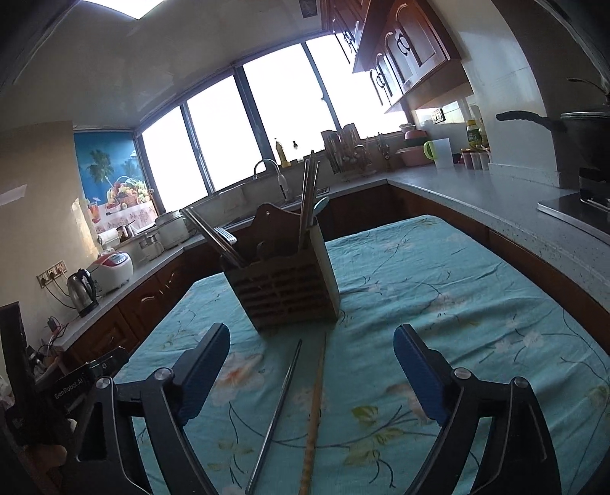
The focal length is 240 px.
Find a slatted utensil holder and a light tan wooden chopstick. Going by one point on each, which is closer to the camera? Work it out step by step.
Slatted utensil holder: pixel (295, 288), depth ≈ 32.4 cm
Light tan wooden chopstick: pixel (316, 397), depth ≈ 21.6 cm
Compare the depths: 21.6 < 32.4
Closer: light tan wooden chopstick
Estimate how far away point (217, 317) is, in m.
0.460
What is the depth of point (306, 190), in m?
0.281
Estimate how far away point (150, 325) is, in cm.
104.7
